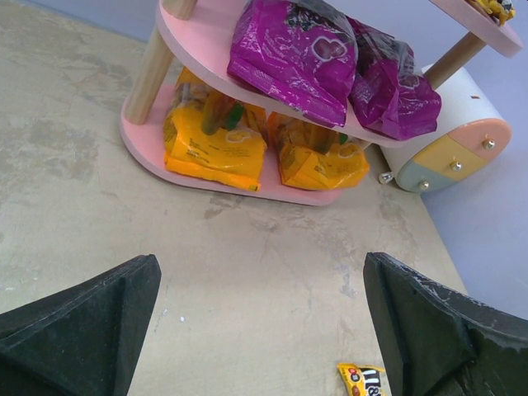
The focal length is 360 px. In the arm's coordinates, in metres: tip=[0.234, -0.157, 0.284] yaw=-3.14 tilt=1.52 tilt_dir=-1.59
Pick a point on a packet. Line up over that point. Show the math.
Packet: at (215, 154)
Spot straight below the gripper: (119, 385)
Gap right in the image ≈ 0.030 m
Gap up in the image ≈ 0.262 m
Image right, in the arm's axes = (cos(yaw), sin(yaw)) = (cos(-3.14), sin(-3.14)) = (-1.000, -0.002)
Image up, in the arm's axes = (-sin(yaw), cos(yaw)) = (0.002, -1.000)
Move = gap right · image right + gap up · image up = 0.030 · (-1.000, -0.002) + 0.262 · (0.002, -1.000) = (-0.029, -0.262) m
New position = tip + move = (0.234, -0.157) + (-0.029, -0.262) = (0.205, -0.419) m
Length of the move = √((-0.029)² + (-0.262)²) = 0.264 m
Lined up before the move (within 0.02 m)? 0.264 ≥ 0.02, so no
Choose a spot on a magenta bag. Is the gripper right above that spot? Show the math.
Magenta bag: at (294, 49)
Spot straight below the gripper: (119, 385)
Gap right in the image ≈ 0.039 m
Gap up in the image ≈ 0.259 m
Image right, in the arm's axes = (cos(yaw), sin(yaw)) = (cos(-3.14), sin(-3.14)) = (-1.000, -0.002)
Image up, in the arm's axes = (-sin(yaw), cos(yaw)) = (0.002, -1.000)
Move = gap right · image right + gap up · image up = 0.039 · (-1.000, -0.002) + 0.259 · (0.002, -1.000) = (-0.038, -0.259) m
New position = tip + move = (0.234, -0.157) + (-0.038, -0.259) = (0.196, -0.416) m
Length of the move = √((-0.038)² + (-0.259)²) = 0.262 m
Lined up (within 0.02 m)? 0.262 ≥ 0.02, so no
